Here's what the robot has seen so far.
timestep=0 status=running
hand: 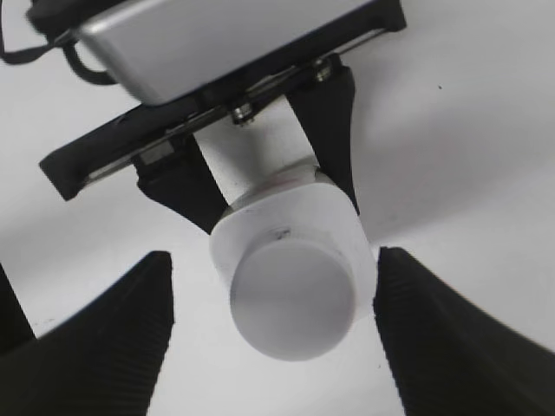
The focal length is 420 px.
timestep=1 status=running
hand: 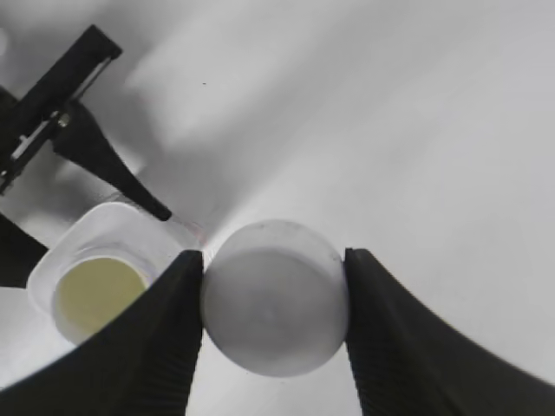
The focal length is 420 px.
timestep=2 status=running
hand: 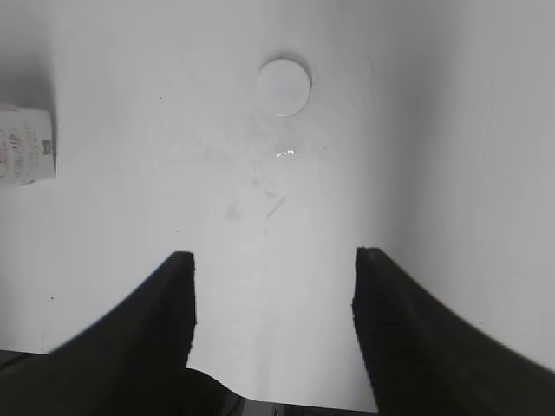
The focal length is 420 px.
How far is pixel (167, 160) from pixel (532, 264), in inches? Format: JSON {"result_in": 11.1}
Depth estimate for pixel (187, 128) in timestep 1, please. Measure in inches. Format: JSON {"result_in": 10.5}
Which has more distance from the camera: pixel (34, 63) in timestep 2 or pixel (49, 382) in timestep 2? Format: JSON {"result": "pixel (34, 63) in timestep 2"}
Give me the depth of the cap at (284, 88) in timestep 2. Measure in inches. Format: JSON {"result_in": 11.8}
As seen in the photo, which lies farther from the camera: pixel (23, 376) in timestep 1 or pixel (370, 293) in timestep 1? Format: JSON {"result": "pixel (23, 376) in timestep 1"}
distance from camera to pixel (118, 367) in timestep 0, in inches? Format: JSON {"result_in": 3.3}
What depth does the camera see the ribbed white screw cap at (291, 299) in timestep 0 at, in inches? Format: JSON {"result_in": 5.0}
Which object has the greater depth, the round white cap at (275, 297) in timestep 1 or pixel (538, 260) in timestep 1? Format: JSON {"result": "pixel (538, 260) in timestep 1"}
